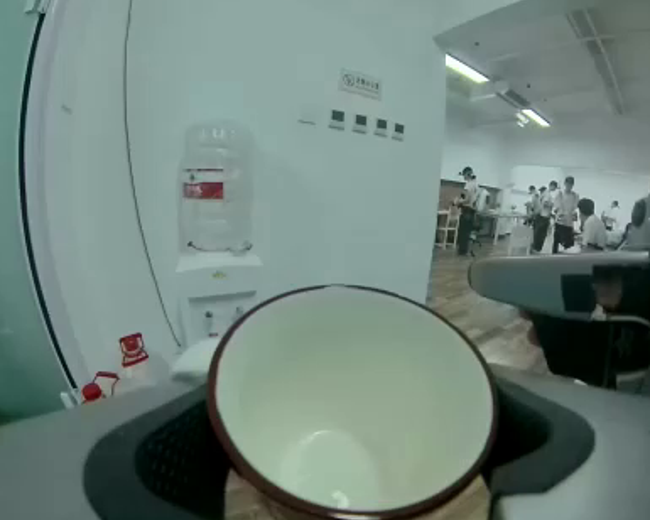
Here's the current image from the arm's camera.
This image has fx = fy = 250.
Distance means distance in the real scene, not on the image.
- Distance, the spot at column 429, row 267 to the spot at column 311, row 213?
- 1.02 m
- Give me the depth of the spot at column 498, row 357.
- 1.58 m
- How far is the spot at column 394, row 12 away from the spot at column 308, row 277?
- 1.62 m
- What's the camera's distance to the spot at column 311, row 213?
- 1.24 m
